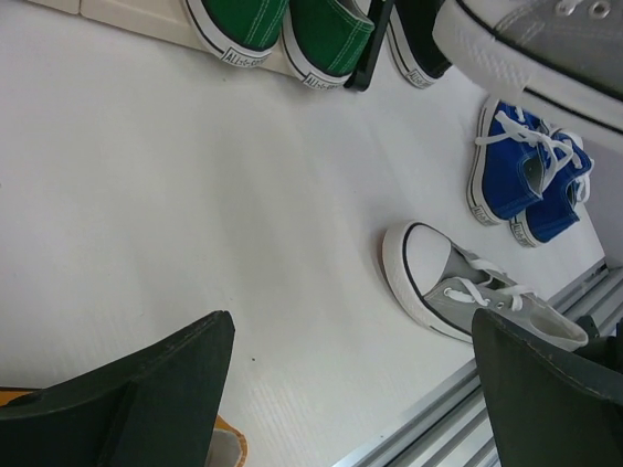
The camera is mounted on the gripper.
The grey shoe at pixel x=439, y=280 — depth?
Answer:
~40.9 centimeters
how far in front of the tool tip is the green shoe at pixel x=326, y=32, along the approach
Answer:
~28.9 centimeters
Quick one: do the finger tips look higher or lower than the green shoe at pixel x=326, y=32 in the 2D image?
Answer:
lower
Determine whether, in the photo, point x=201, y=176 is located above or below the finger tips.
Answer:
above
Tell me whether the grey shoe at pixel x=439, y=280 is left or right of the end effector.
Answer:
right
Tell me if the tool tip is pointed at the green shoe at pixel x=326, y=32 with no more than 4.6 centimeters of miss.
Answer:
yes
